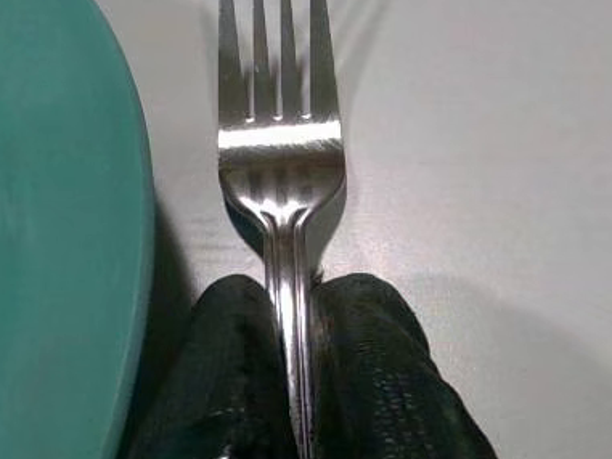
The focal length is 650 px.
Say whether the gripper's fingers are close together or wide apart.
The gripper's fingers are close together.

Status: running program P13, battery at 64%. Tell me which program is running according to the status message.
The running program is P13.

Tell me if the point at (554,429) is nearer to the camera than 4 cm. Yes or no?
No

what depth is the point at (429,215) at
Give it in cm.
11.7 cm

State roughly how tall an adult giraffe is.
About 5 metres

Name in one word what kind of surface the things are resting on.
Table

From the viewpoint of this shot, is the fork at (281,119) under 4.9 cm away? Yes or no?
No

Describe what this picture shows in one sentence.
A silver fork lies between two dark gripper fingers on a pale surface, with part of a teal round object on the left.

